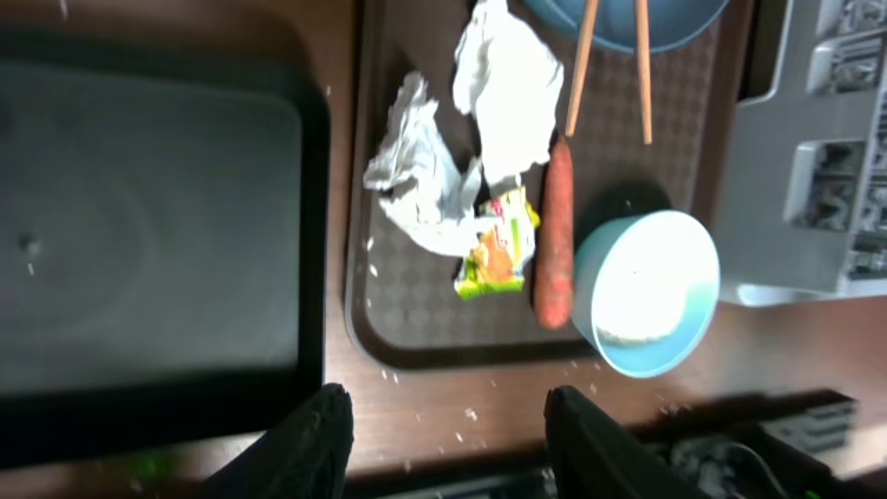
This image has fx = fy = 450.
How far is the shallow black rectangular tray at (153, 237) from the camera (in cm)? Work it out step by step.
Physical size ≈ 19.9 cm
Edges: (164, 51), (164, 444)
Apparent size = 444 - 51 = 393 px
Depth = focal length × physical size / apparent size = 450 × 19.9 / 393 = 22.8 cm
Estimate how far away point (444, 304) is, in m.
0.30
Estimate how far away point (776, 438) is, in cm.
40.8
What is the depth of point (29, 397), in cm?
22.1
